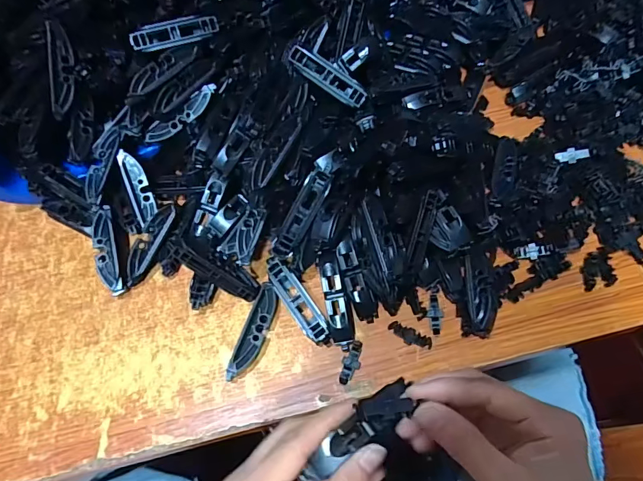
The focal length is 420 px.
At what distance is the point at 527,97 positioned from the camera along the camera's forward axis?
43.4 centimetres

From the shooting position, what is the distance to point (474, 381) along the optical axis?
8.59 inches

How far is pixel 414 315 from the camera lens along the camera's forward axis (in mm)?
343

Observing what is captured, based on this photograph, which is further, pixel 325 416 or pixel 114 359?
pixel 114 359

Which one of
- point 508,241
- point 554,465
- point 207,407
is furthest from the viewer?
point 508,241

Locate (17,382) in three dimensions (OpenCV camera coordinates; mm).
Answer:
(-240, 113, 330)

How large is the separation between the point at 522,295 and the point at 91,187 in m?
0.386

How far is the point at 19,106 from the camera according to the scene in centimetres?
36.8

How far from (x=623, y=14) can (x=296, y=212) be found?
1.406 feet

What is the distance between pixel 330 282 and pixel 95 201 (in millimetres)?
222

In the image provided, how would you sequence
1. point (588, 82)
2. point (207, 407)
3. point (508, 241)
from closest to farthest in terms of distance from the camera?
point (207, 407), point (508, 241), point (588, 82)

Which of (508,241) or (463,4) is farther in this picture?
(463,4)

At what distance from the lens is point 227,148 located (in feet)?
1.134

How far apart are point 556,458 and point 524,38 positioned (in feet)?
1.356

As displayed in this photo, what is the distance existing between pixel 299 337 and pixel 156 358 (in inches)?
4.54

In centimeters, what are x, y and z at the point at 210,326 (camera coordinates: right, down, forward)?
(-9.2, 7.1, 34.7)

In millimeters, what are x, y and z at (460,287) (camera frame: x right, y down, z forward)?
(113, 38, 339)

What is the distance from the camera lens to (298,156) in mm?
343

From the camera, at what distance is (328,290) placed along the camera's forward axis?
33.3 cm

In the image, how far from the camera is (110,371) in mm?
331

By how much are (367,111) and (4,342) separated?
0.356m

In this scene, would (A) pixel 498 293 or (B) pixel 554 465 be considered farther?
(A) pixel 498 293

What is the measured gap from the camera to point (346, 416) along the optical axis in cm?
22.1
